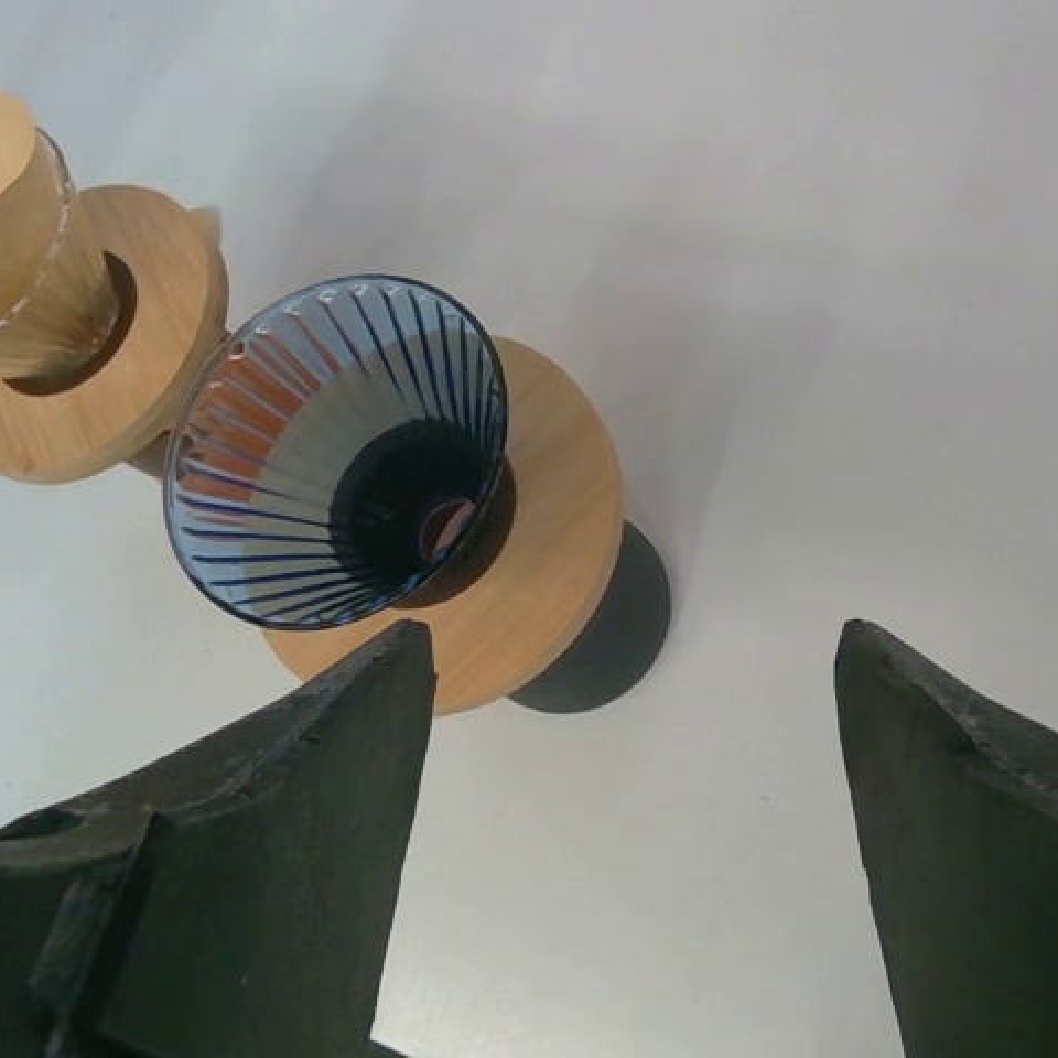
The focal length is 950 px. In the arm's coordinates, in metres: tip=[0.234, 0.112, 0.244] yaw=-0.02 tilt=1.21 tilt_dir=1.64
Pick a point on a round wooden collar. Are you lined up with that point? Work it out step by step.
Round wooden collar: pixel (503, 629)
Where the gripper would land if it went straight down: (786, 755)
Offset right in the picture ≈ -0.064 m
Offset up in the picture ≈ 0.026 m
Picture right, in the arm's axes = (cos(yaw), sin(yaw)) = (cos(-0.02), sin(-0.02)) = (1.000, -0.020)
Picture up, in the arm's axes = (-sin(yaw), cos(yaw)) = (0.020, 1.000)
Move = offset right × picture right + offset up × picture up = -0.064 × (1.000, -0.020) + 0.026 × (0.020, 1.000) = (-0.063, 0.027) m
New position = tip + move = (0.234, 0.112) + (-0.063, 0.027) = (0.171, 0.139) m
Distance to move = √((-0.063)² + 0.027²) = 0.069 m
Lined up (within 0.02 m)? 0.069 ≥ 0.02, so no
